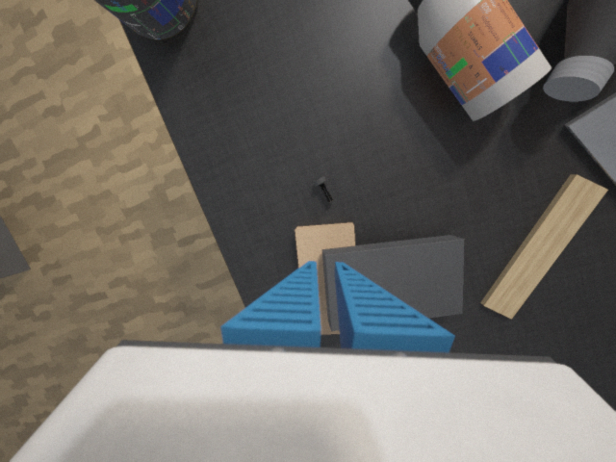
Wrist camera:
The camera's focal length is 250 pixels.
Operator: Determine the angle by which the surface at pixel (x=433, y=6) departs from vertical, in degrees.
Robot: around 35 degrees
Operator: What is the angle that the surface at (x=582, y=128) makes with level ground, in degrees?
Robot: around 29 degrees
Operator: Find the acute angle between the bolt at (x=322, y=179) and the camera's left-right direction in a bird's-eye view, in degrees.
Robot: around 60 degrees
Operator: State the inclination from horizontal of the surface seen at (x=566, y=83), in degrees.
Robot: around 90 degrees
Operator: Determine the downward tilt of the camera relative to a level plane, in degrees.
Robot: around 78 degrees
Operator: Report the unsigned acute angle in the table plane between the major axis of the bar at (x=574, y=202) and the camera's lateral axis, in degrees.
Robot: around 65 degrees
